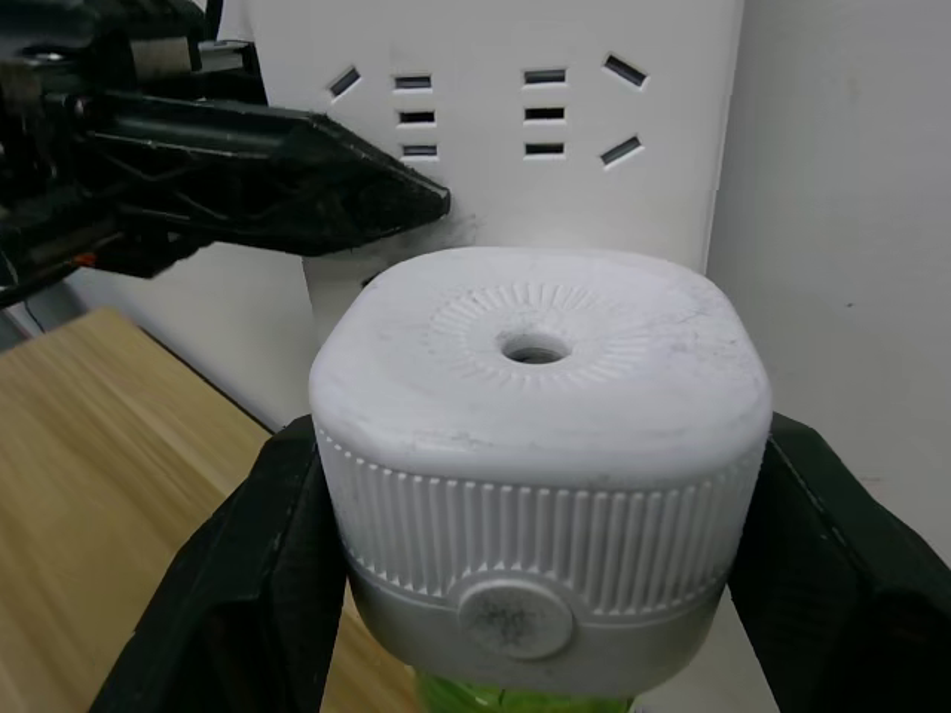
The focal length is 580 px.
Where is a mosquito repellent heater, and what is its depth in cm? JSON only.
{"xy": [538, 446], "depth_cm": 5.9}
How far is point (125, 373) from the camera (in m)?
0.520
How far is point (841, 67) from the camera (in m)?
0.112
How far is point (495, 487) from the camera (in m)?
0.059
